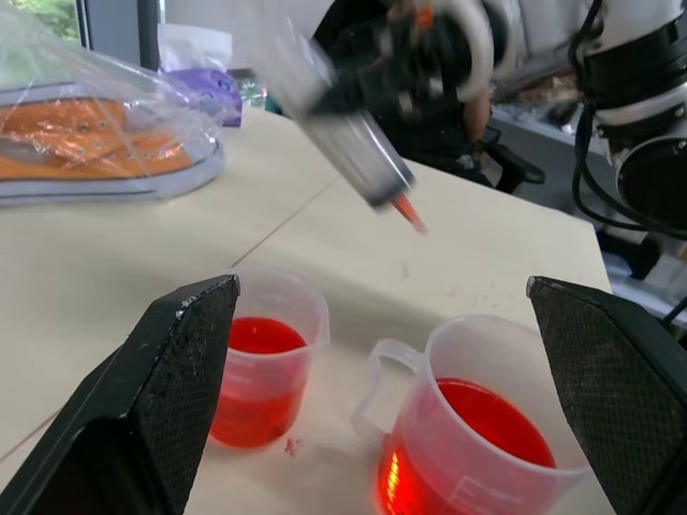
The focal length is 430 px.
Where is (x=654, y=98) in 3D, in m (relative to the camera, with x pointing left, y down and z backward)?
(-0.187, -0.099, -0.254)

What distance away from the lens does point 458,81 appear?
0.23 m

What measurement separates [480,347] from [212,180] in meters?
0.39

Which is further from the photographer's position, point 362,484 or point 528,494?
point 362,484

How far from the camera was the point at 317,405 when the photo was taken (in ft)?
0.93

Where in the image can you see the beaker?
[479, 429]

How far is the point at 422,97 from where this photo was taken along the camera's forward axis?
0.23m

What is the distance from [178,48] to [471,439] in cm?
64.1

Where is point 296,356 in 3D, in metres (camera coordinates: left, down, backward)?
(0.026, 0.052, -0.227)

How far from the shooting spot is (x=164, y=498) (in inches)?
2.49

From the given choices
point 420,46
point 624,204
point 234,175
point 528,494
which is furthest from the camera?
point 234,175

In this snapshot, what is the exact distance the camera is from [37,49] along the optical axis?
1.256 ft

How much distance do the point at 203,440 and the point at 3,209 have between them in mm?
420

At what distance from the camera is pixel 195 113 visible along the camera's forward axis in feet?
1.60

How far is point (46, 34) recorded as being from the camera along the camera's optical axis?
14.97 inches

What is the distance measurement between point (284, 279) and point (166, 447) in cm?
19.5

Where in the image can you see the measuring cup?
(263,365)

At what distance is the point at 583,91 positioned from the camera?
0.28 m

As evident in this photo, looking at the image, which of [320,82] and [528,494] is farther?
[320,82]
